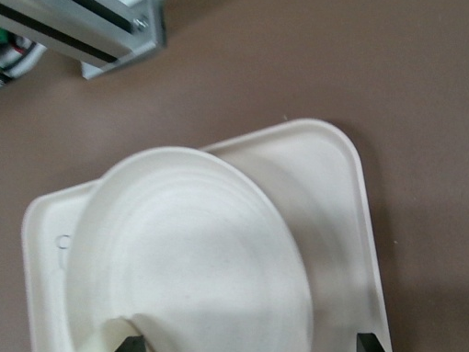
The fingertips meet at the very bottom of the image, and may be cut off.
How far laterally do the gripper fingers have to travel to be aligned with the tray at [347, 200]? In centimetres, please. Tell me briefly.
Answer:
Around 5.1 cm right.
Measure how far the plate at [199, 255] sits above or below the gripper's centerline in the wrist view. In centimetres, please. Tell me briefly.
Answer:
Should be 2.3 cm up.
How far across, left or right, is the bun at [108, 343] from the jaws? In centimetres, please. Tell me briefly.
Answer:
Something like 9.7 cm left.
Give the up/down error between the gripper's forward axis and the bun at [108, 343], measured in the wrist camera view. In centimetres, please. Tell me briefly.
Answer:
3.3 cm down.
